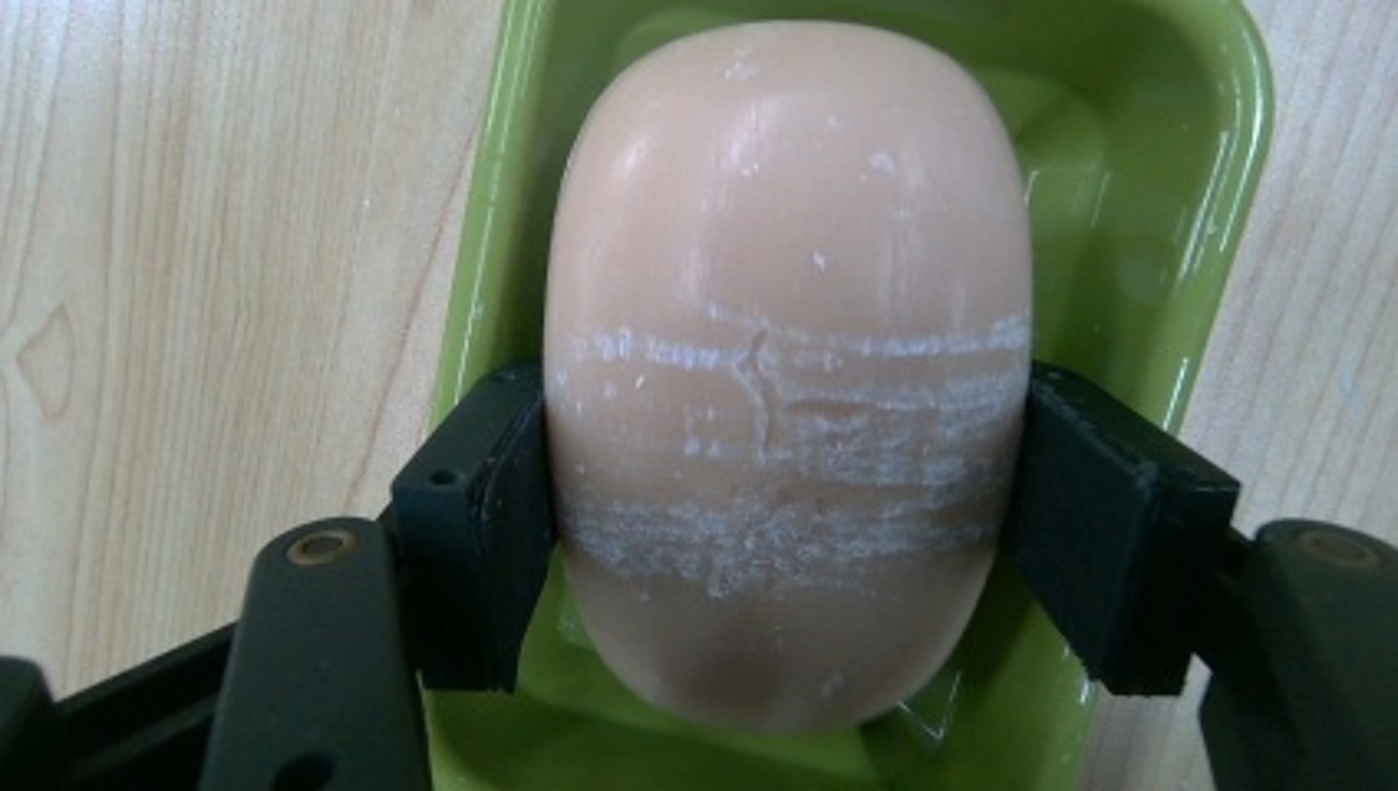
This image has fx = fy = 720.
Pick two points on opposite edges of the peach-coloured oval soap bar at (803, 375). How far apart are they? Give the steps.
Real size ≈ 5.1 cm
Edges: (545, 375), (1027, 375)
Apparent size = 1027 − 545 = 482 px
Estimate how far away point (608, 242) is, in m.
0.072
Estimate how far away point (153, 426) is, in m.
0.135
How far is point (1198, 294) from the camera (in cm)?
8.8
